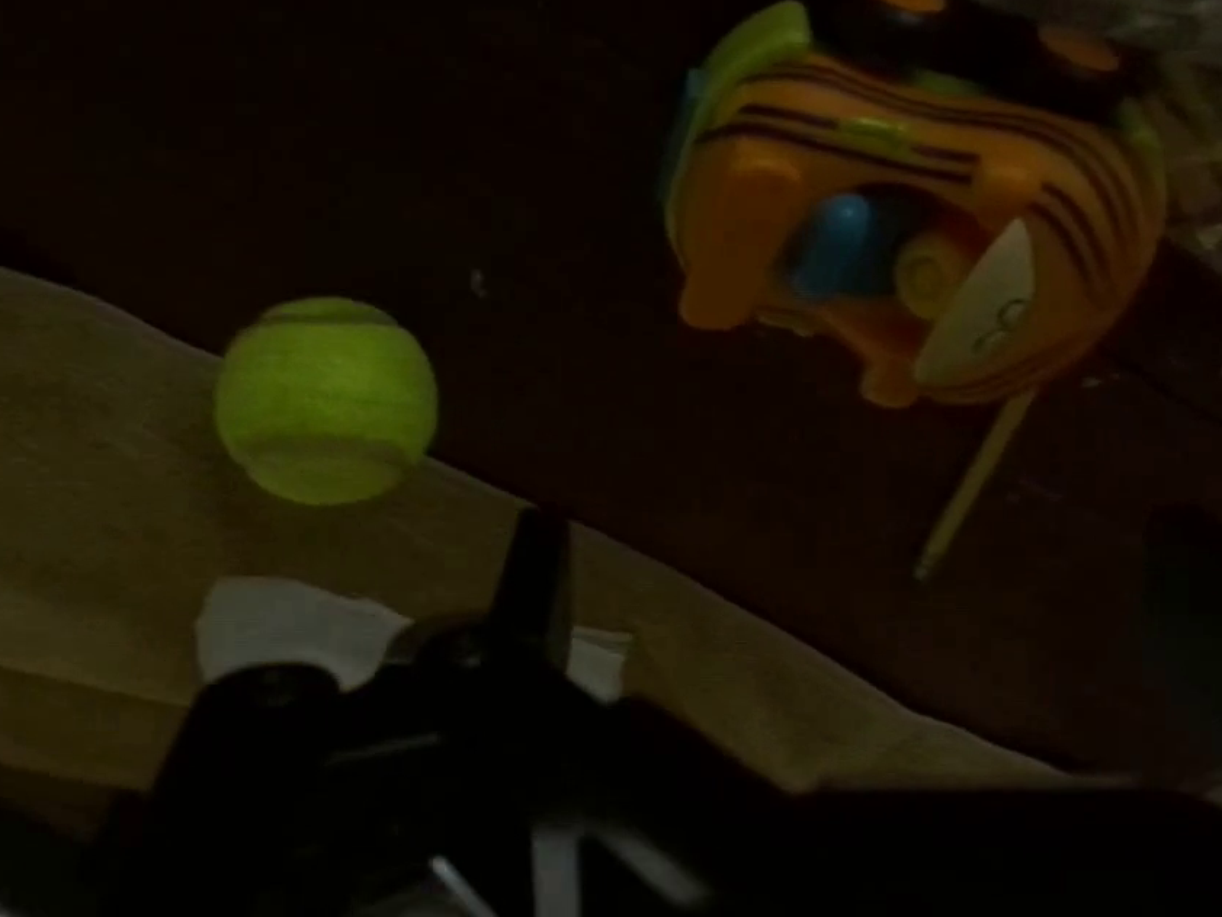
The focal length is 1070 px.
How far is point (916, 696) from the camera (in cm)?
45.2
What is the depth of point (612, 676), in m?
0.419
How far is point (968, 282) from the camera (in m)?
0.224
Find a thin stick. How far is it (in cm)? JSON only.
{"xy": [974, 489], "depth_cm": 36.6}
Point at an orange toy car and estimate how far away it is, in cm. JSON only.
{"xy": [916, 124], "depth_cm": 22.7}
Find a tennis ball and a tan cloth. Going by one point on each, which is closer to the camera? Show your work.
Tennis ball: pixel (327, 400), depth: about 28.6 cm
Tan cloth: pixel (74, 381), depth: about 35.8 cm
Compare the depths: 28.6 < 35.8
Closer: tennis ball
